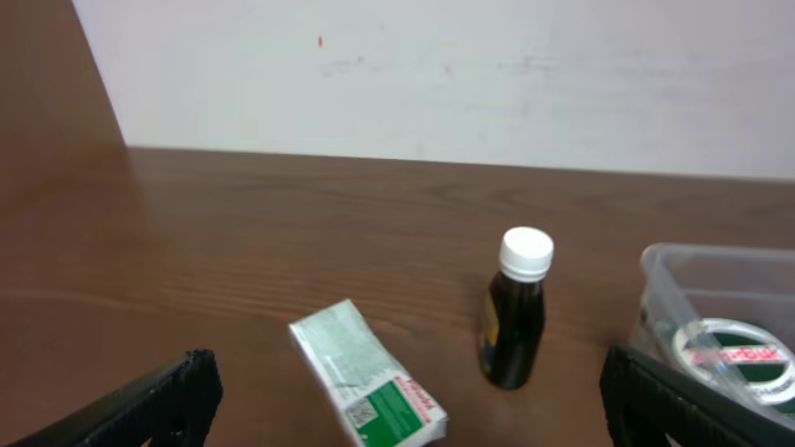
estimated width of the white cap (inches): 1.1
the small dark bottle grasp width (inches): 1.4
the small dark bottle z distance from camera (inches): 9.8
